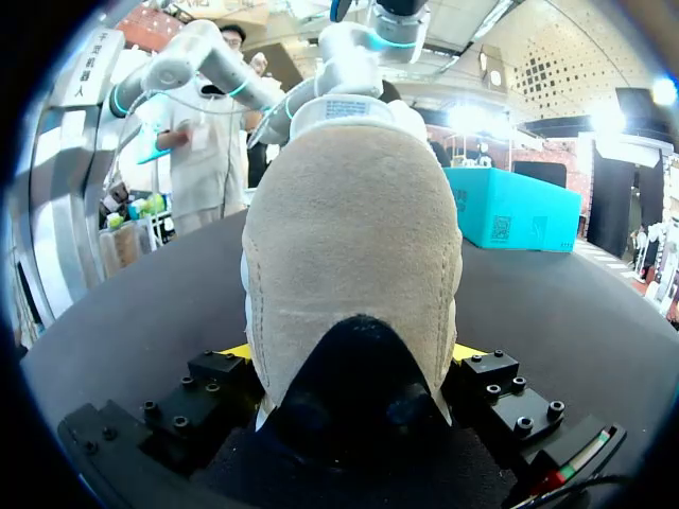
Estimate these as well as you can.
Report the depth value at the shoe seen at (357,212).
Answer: Approximately 6 cm.
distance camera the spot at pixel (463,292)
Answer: The camera is 21 cm from the spot at pixel (463,292).
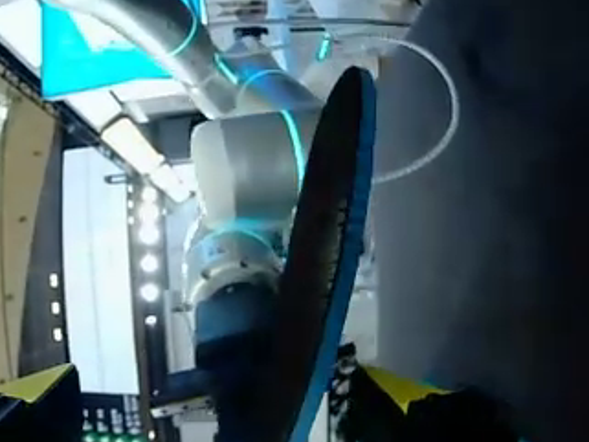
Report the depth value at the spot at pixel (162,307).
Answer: Approximately 615 cm.
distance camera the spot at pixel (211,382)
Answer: The camera is 22 cm from the spot at pixel (211,382).
